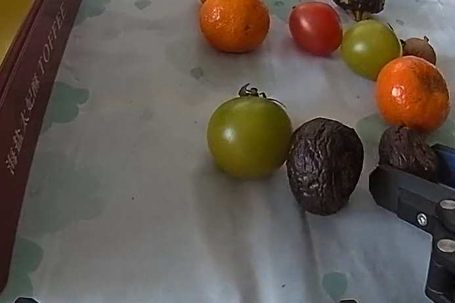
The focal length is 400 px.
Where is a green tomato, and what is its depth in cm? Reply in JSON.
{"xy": [247, 131], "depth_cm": 16.2}
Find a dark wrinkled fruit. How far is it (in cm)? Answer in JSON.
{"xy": [324, 161], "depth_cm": 14.9}
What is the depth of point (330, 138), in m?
0.151
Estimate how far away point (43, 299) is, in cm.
15.1
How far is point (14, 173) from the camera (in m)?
0.162
